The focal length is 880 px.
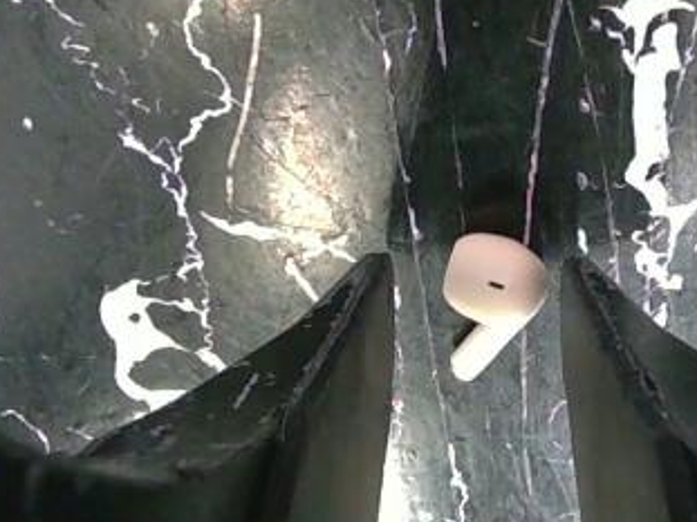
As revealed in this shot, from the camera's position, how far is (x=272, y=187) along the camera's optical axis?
0.516 feet

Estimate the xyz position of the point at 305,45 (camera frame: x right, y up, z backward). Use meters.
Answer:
(-0.007, 0.035, -0.142)

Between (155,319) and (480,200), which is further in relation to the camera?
(155,319)

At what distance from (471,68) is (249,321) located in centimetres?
6.6

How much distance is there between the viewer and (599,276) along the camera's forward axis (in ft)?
0.43

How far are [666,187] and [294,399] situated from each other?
8.4 cm

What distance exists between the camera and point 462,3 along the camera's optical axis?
0.13 meters

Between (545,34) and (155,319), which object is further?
(155,319)

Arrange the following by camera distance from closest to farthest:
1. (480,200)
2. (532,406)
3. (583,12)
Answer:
(583,12) → (480,200) → (532,406)

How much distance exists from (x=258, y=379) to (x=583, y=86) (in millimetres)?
74

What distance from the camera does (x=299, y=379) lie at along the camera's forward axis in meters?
0.10

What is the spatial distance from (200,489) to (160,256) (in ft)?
0.38

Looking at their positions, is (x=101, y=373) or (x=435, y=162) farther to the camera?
(x=101, y=373)

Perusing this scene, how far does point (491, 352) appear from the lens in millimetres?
163

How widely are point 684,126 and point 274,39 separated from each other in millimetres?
69

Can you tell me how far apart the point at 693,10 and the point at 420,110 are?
0.154 feet

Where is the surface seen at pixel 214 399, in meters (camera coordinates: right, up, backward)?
(-0.013, -0.014, -0.092)

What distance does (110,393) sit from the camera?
189 millimetres

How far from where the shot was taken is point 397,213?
0.511ft

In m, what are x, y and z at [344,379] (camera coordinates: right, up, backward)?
(0.000, -0.013, -0.101)

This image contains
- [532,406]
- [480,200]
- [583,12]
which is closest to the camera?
[583,12]

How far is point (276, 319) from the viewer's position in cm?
17.2

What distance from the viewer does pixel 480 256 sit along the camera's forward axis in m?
0.15
